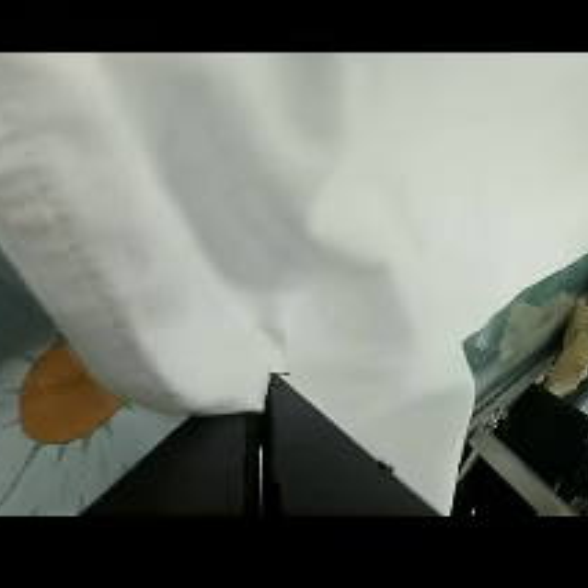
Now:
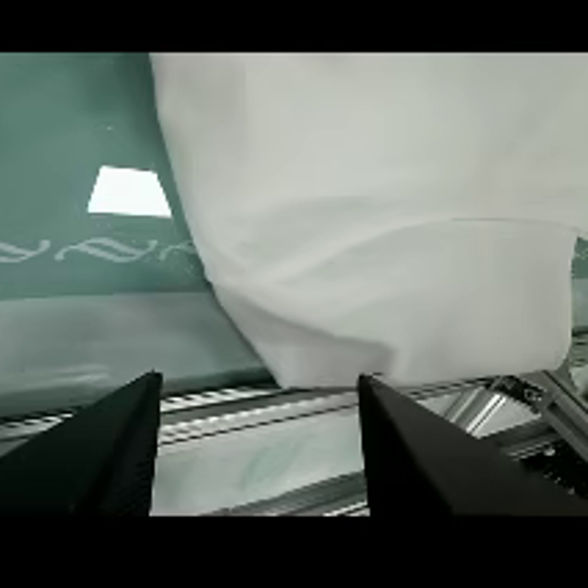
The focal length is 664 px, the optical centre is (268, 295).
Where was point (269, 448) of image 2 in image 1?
out of view
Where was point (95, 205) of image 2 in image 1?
out of view
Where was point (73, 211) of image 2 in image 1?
out of view
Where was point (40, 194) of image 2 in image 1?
out of view
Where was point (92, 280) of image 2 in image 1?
out of view
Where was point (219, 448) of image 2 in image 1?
out of view
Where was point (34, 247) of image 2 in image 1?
out of view
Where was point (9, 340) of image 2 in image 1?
out of view
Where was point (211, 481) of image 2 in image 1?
out of view
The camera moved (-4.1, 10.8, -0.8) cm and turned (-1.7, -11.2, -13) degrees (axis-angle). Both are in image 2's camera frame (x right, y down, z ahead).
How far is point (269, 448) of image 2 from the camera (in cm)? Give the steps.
In image 1: out of view, so can't triangulate
Depth ≈ 35.7 cm
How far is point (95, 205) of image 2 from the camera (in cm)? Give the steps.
In image 1: out of view, so can't triangulate
Depth ≈ 19.3 cm
